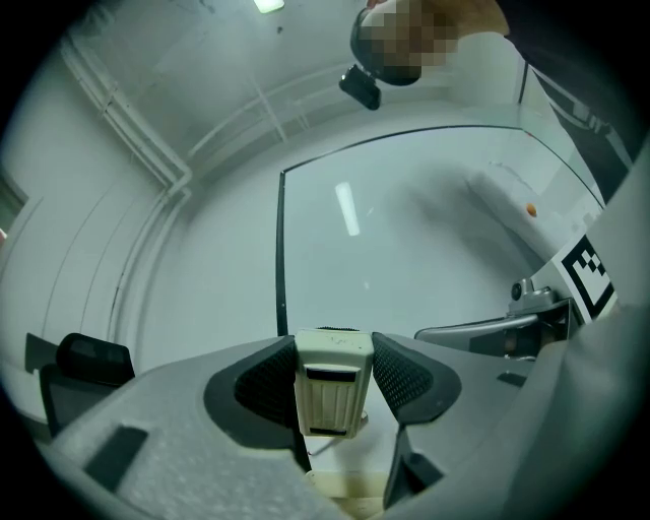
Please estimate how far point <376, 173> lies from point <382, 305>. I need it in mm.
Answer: 299 millimeters
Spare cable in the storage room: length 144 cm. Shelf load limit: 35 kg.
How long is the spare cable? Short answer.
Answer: 144 cm
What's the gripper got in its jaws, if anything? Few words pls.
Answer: A pale, ribbed, boxy object
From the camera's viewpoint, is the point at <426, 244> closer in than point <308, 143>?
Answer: yes
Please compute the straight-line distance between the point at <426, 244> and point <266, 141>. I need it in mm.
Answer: 2055 millimeters
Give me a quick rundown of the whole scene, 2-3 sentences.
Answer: Fisheye view from a gripper in a white-walled room, with a glossy pale surface with a dark edge ahead and a black chair at lower left. A person with a blurred face is at the top, and there's a black-and-white square marker on the right. A small orange item sits toward the right side of the pale surface.
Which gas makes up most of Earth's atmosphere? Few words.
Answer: Nitrogen
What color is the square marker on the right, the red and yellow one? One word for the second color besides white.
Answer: Black
